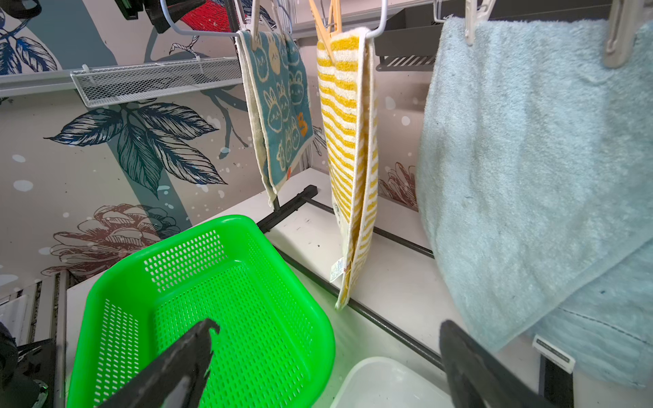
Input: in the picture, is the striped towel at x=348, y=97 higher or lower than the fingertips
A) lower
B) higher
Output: B) higher
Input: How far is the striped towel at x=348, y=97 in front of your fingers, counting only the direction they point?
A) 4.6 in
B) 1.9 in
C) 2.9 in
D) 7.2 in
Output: D) 7.2 in
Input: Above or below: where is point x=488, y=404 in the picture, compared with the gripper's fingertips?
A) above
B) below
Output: B) below
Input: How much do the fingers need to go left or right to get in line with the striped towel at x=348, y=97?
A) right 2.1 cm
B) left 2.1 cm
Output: A) right 2.1 cm
